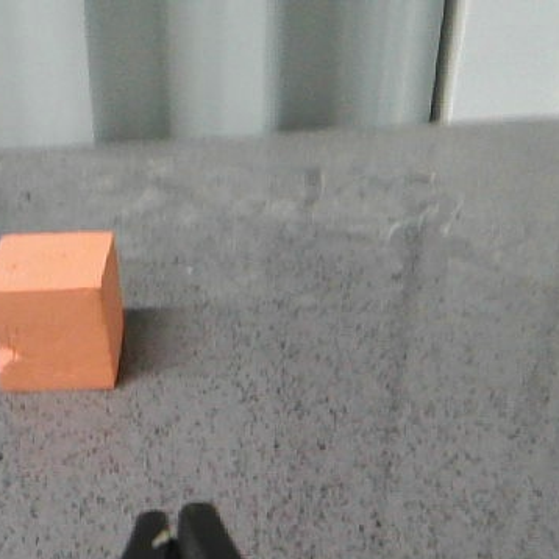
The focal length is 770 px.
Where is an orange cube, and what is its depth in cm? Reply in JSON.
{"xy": [50, 300], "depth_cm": 36.3}
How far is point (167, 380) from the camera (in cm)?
39.8
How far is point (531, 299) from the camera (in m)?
0.443
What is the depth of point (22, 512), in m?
0.327
